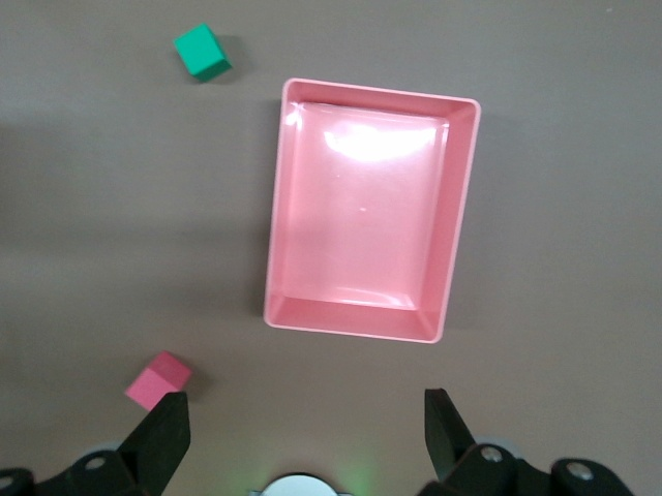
1. Is the target, the tray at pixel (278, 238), left or right of where the fingers are? Tell me briefly.
Hmm, left.
2. Please report the up or down distance, in the wrist camera image, between the gripper's pointing line and the tray. A rough figure will do. Tell me briefly.
Should be 3 cm up.
3. For this image, determine the depth of the tray. A rough figure will do. Tell me briefly.
It's 58 cm away.
